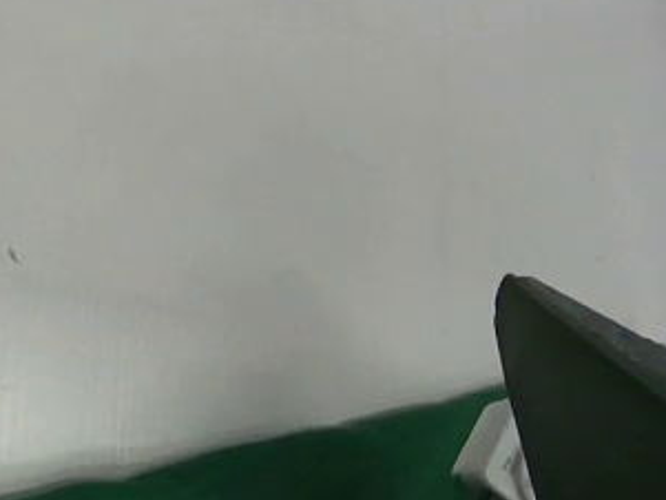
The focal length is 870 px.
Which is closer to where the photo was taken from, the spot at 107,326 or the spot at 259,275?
the spot at 107,326
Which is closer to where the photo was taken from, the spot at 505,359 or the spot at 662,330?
the spot at 505,359
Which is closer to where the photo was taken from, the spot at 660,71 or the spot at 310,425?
the spot at 310,425
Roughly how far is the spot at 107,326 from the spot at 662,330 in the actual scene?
0.581 meters
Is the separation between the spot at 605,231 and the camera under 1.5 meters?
yes
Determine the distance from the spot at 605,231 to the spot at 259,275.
0.395 meters
